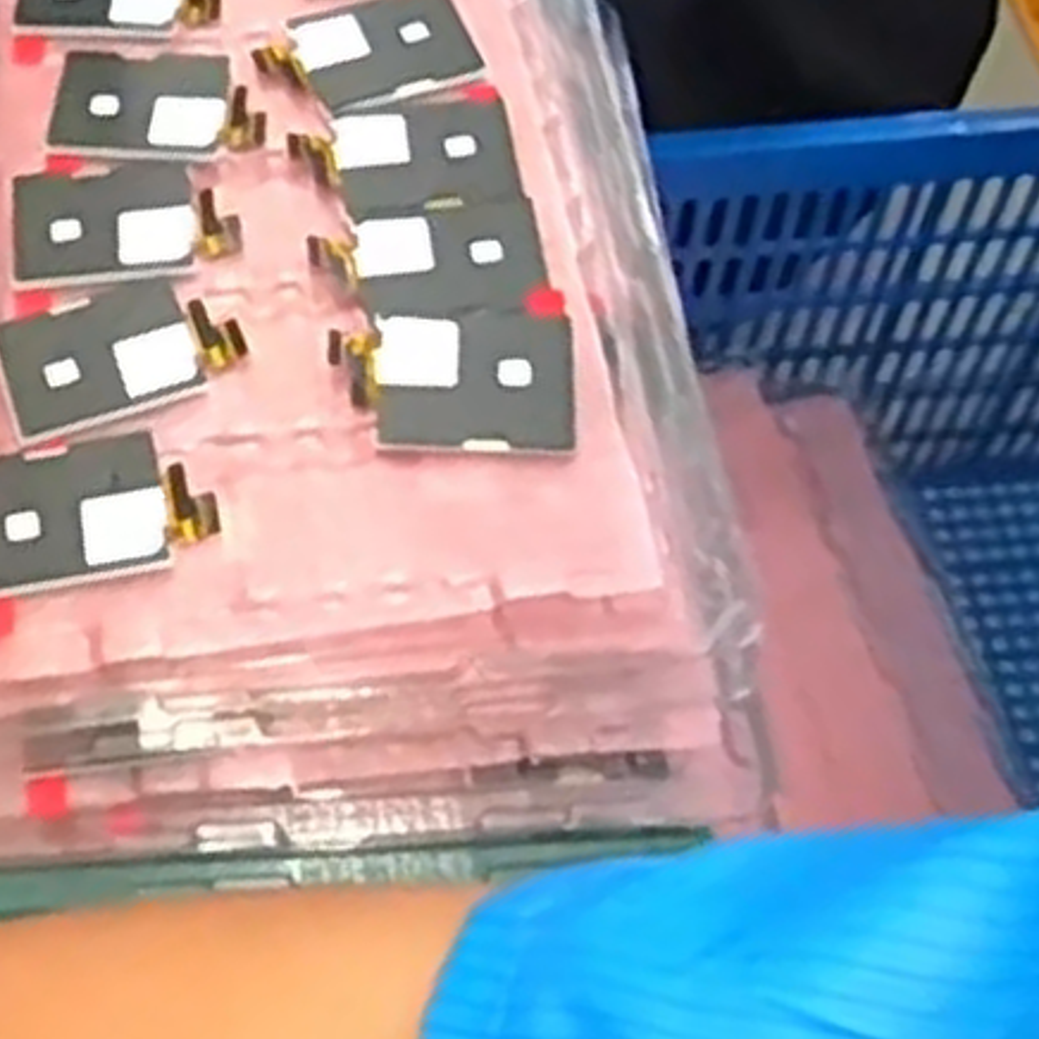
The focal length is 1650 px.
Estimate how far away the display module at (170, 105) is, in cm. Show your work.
Opposite edges: (52, 111), (266, 118)
Actual span ≈ 5.7 cm
Span in the image = √((266 - 52)² + (118 - 111)²) = 214 px
Depth = focal length × actual span / span in the image = 1650 × 5.7 / 214 = 43.9 cm
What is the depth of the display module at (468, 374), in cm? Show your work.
Opposite edges: (336, 356), (574, 356)
Actual span ≈ 5.7 cm
Span in the image = 574 - 336 = 238 px
Depth = focal length × actual span / span in the image = 1650 × 5.7 / 238 = 39.5 cm
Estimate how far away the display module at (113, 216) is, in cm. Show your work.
Opposite edges: (12, 248), (239, 222)
Actual span ≈ 5.8 cm
Span in the image = √((239 - 12)² + (248 - 222)²) = 228 px
Depth = focal length × actual span / span in the image = 1650 × 5.8 / 228 = 42.0 cm
